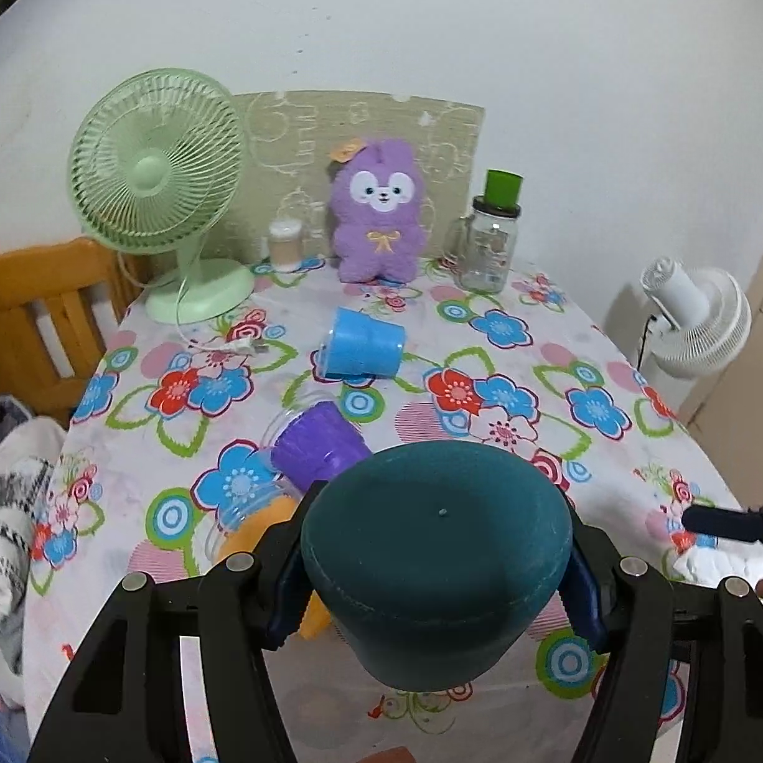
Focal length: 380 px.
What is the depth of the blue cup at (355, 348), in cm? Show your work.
Physical size ≈ 7.6 cm
Edges: (325, 340), (400, 362)
Size in the image = sqrt((400 - 325)^2 + (362 - 340)^2) = 78 px
Depth = focal length * physical size / size in the image = 380 * 7.6 / 78 = 37.0 cm
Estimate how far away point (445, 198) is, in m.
0.596
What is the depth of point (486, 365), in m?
0.441
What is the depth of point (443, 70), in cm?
44.0
